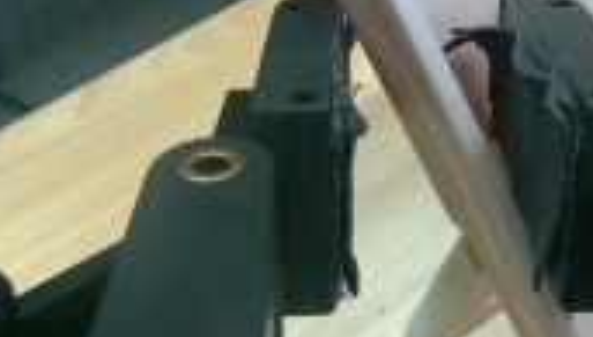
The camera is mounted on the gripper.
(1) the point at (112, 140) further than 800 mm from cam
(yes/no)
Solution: no
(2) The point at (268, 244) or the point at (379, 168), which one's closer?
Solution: the point at (268, 244)
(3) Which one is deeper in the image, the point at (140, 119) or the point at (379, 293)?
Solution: the point at (140, 119)
